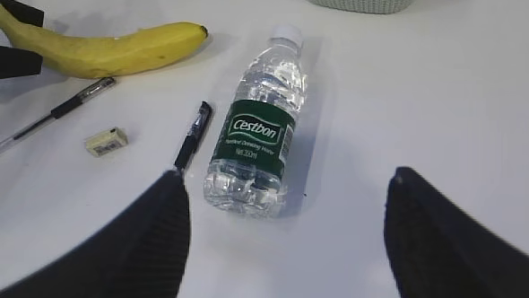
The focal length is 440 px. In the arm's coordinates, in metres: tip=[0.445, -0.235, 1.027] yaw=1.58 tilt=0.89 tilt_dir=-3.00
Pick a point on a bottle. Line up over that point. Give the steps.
Bottle: pixel (242, 184)
Spot straight below the gripper: (333, 261)
Error right in the picture ≈ -0.063 m
Error up in the picture ≈ 0.053 m
Picture right, in the arm's axes = (cos(yaw), sin(yaw)) = (cos(1.58), sin(1.58)) = (-0.009, 1.000)
Picture up, in the arm's axes = (-sin(yaw), cos(yaw)) = (-1.000, -0.009)
Move = error right × picture right + error up × picture up = -0.063 × (-0.009, 1.000) + 0.053 × (-1.000, -0.009) = (-0.052, -0.063) m
New position = tip + move = (0.445, -0.235) + (-0.052, -0.063) = (0.393, -0.298) m
Length of the move = √((-0.052)² + (-0.063)²) = 0.082 m
Lined up already (within 0.02 m)? 0.082 ≥ 0.02, so no
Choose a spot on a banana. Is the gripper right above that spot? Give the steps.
Banana: pixel (152, 48)
Spot straight below the gripper: (333, 261)
Error right in the picture ≈ -0.165 m
Error up in the picture ≈ 0.203 m
Picture right, in the arm's axes = (cos(yaw), sin(yaw)) = (cos(1.58), sin(1.58)) = (-0.009, 1.000)
Picture up, in the arm's axes = (-sin(yaw), cos(yaw)) = (-1.000, -0.009)
Move = error right × picture right + error up × picture up = -0.165 × (-0.009, 1.000) + 0.203 × (-1.000, -0.009) = (-0.202, -0.167) m
New position = tip + move = (0.445, -0.235) + (-0.202, -0.167) = (0.243, -0.402) m
Length of the move = √((-0.202)² + (-0.167)²) = 0.262 m
Lined up (within 0.02 m)? 0.262 ≥ 0.02, so no
